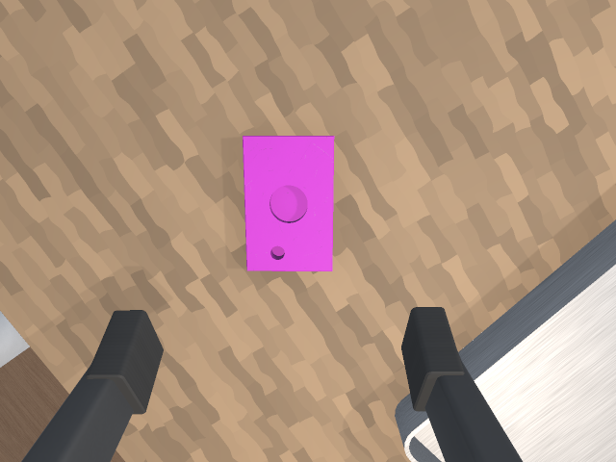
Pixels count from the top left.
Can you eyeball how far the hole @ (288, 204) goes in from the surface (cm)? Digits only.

0.5

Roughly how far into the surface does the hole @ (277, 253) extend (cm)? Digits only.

0.8

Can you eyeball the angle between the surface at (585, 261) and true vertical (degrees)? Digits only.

0

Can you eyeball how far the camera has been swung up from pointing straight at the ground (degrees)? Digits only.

12

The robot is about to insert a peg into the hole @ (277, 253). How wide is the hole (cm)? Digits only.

0.8

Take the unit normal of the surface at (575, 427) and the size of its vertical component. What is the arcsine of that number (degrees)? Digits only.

90

